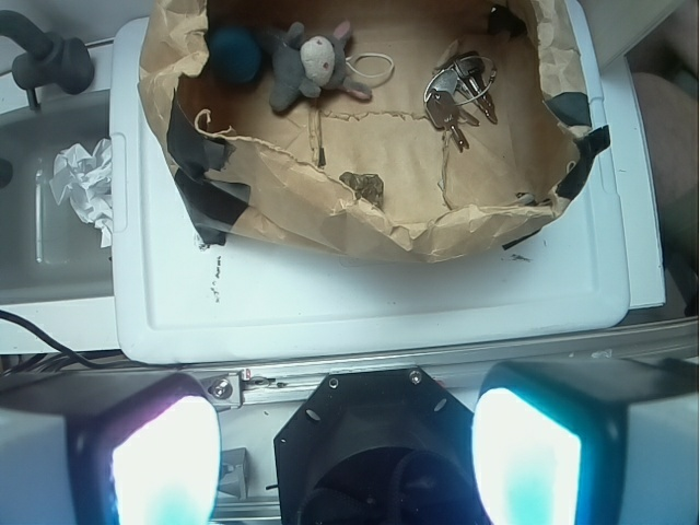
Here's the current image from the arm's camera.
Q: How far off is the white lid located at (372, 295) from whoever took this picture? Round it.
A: Depth: 11in.
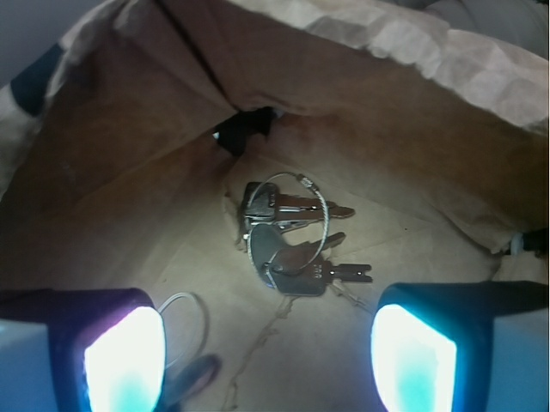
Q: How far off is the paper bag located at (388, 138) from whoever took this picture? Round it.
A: Depth: 5in.
